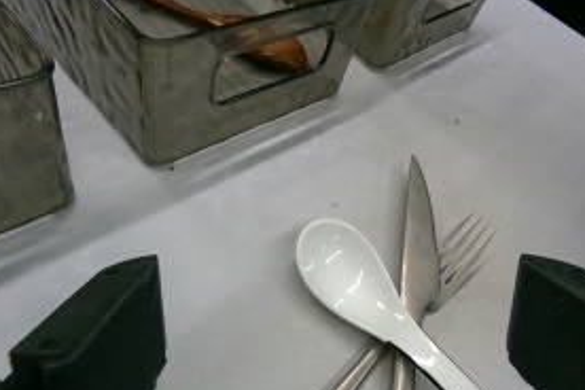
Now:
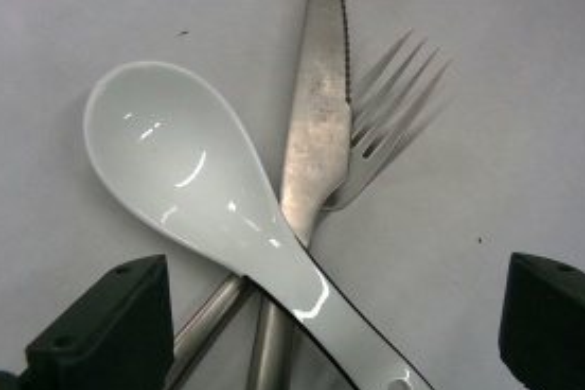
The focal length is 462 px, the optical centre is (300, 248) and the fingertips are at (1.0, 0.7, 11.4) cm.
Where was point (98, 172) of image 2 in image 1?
[302, 277]
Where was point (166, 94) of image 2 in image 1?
[339, 237]
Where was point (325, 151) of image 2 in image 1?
[424, 277]
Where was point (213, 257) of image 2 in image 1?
[365, 329]
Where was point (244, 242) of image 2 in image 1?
[384, 321]
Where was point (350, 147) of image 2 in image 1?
[439, 275]
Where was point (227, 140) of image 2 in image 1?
[372, 265]
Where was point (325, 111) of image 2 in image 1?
[423, 254]
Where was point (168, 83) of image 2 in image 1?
[340, 232]
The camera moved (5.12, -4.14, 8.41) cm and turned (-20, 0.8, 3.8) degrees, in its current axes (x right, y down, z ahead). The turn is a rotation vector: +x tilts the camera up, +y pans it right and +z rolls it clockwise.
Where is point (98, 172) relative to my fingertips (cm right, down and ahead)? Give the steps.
Match in image 1: (302, 277)
Lens distortion: small
With the camera's turn undone = (302, 277) rotated by (20, -0.8, -3.8) degrees = (292, 112)
Disparity in x = 292 - 98 = 194 px
Pixels from centre = 292 - 300 = -8 px
Depth = (focal length × move right - pixels from centre × move ahead) / disparity = (462 × 5.12 - (-8) × 8.41) / 194 = (2365.44 - (-67.28)) / 194 = 2432.72 / 194 = 12.5 cm
Right of the camera = (x - centre x) × depth / focal length = (98 - 300) × 12.5 / 462 = -5.5 cm
Down from the camera = (y - centre y) × depth / focal length = (172 - 248) × 12.5 / 462 = -2.1 cm
Offset = (right, down, depth) - fingertips = (-5.5, -2.1, 12.5) - (1.0, 0.7, 11.4) = (-6.5, -2.8, 1.1) cm
Between the fingers? no
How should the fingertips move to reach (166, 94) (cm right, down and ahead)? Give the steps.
Match in image 1: (339, 237)
Lens distortion: small
With the camera's turn undone = (339, 237) rotated by (20, -0.8, -3.8) degrees = (329, 65)
Disparity in x = 329 - 166 = 163 px
Pixels from centre = 329 - 300 = 29 px
Depth = (focal length × move right - pixels from centre × move ahead) / disparity = (462 × 5.12 - 29 × 8.41) / 163 = (2365.44 - 243.89) / 163 = 2121.55 / 163 = 13.0 cm
Right of the camera = (x - centre x) × depth / focal length = (166 - 300) × 13.0 / 462 = -3.8 cm
Down from the camera = (y - centre y) × depth / focal length = (94 - 248) × 13.0 / 462 = -4.3 cm
Offset = (right, down, depth) - fingertips = (-3.8, -4.3, 13.0) - (1.0, 0.7, 11.4) = (-4.8, -5.0, 1.6) cm
Between the fingers? no
